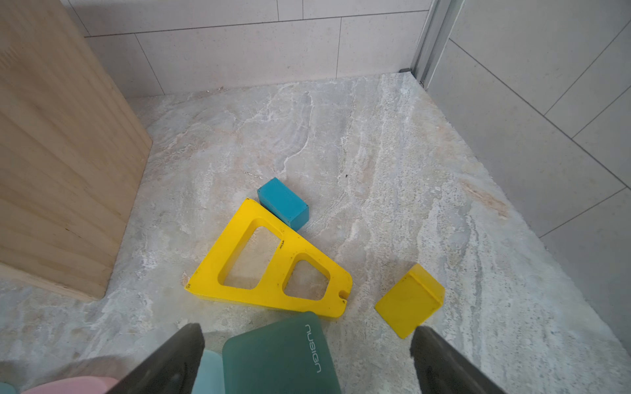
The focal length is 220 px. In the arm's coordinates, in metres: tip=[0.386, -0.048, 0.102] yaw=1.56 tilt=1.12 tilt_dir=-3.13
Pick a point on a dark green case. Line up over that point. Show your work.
Dark green case: at (279, 354)
Going straight down, the gripper lands at: (310, 354)
Gap right in the image ≈ -0.021 m
Gap up in the image ≈ 0.000 m
Image right, in the arm's axes = (cos(yaw), sin(yaw)) = (cos(1.56), sin(1.56)) = (0.011, 1.000)
Image up, in the arm's axes = (-sin(yaw), cos(yaw)) = (-1.000, 0.011)
Move = gap right · image right + gap up · image up = -0.021 · (0.011, 1.000) + 0.000 · (-1.000, 0.011) = (0.000, -0.021) m
New position = tip + move = (0.386, -0.048) + (0.000, -0.021) = (0.386, -0.069) m
Length of the move = √(0.000² + (-0.021)²) = 0.021 m
Lined up before moving (within 0.02 m)? 0.021 ≥ 0.02, so no
